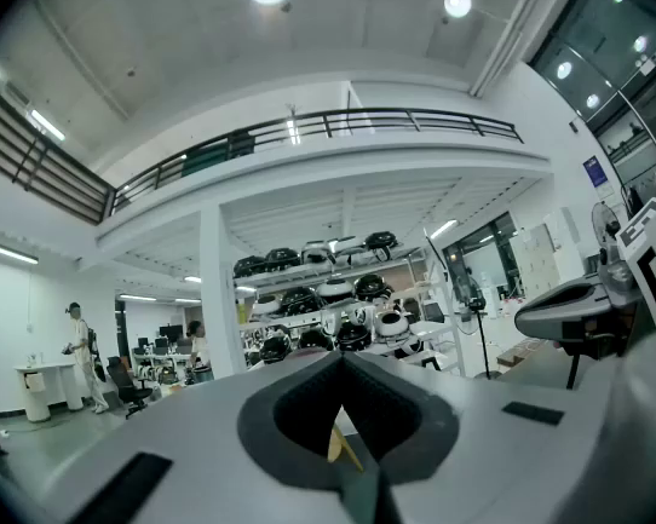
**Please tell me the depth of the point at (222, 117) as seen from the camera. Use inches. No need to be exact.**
105

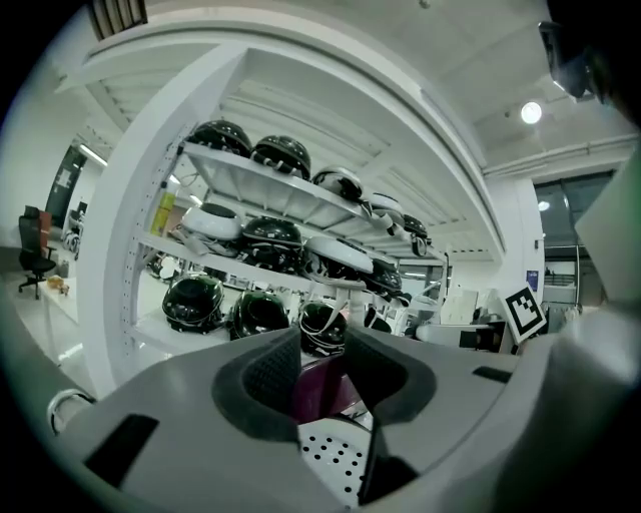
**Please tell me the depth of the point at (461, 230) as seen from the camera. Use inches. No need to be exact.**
82

